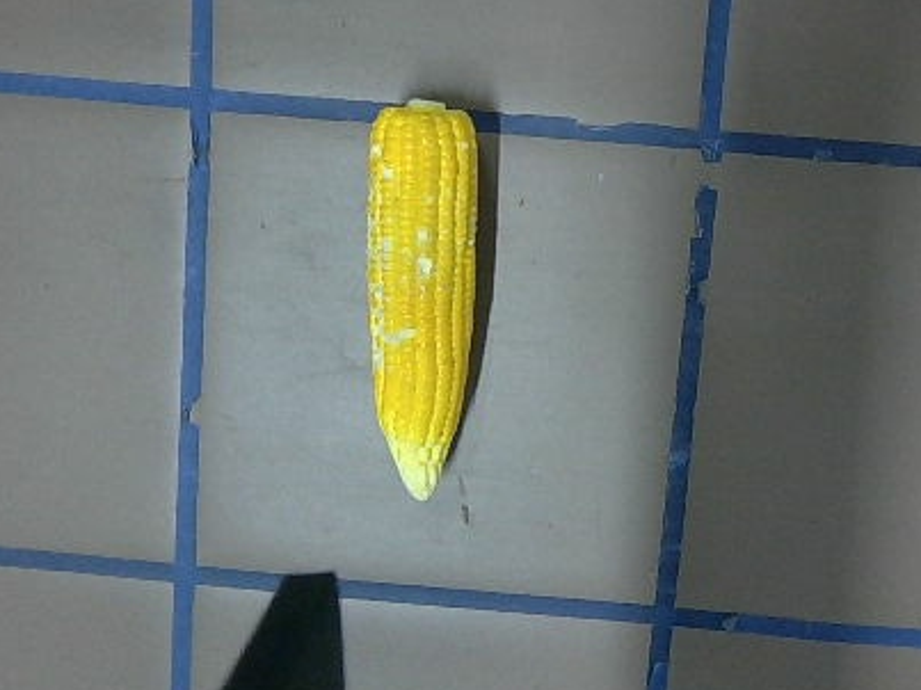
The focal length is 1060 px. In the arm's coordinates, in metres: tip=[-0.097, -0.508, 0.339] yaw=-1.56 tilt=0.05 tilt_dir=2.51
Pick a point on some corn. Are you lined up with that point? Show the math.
Corn: at (426, 291)
Going straight down, the gripper lands at: (619, 232)
Offset right in the picture ~ -0.088 m
Offset up in the picture ~ -0.022 m
Picture right, in the arm's axes = (cos(yaw), sin(yaw)) = (cos(-1.56), sin(-1.56)) = (0.011, -1.000)
Picture up, in the arm's axes = (-sin(yaw), cos(yaw)) = (1.000, 0.011)
Move = offset right * picture right + offset up * picture up = -0.088 * (0.011, -1.000) + (-0.022) * (1.000, 0.011) = (-0.023, 0.088) m
Target = tip + move = (-0.097, -0.508) + (-0.023, 0.088) = (-0.120, -0.420) m
Distance to move = sqrt((-0.023)**2 + 0.088**2) = 0.091 m
Lined up (within 0.02 m)? 0.091 >= 0.02, so no
